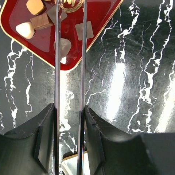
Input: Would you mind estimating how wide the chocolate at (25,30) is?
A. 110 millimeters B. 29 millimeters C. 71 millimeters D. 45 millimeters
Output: B
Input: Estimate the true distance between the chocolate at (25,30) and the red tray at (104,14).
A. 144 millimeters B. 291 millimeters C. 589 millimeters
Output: A
